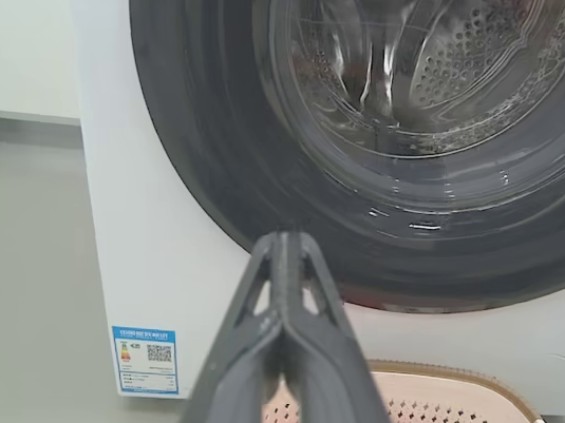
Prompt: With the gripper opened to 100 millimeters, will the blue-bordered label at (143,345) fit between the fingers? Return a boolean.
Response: True

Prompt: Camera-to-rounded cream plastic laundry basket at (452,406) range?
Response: About 535 millimeters from the camera.

